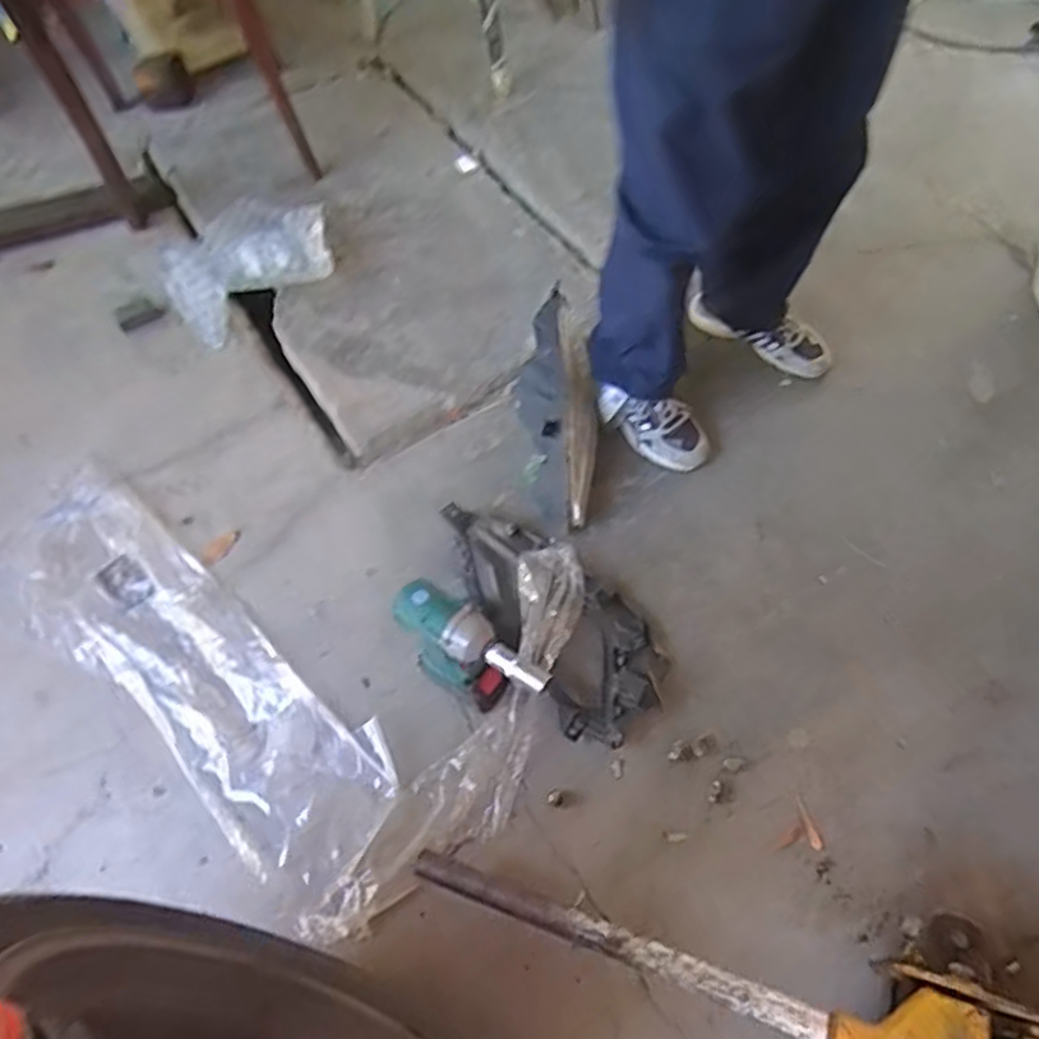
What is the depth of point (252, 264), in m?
1.423
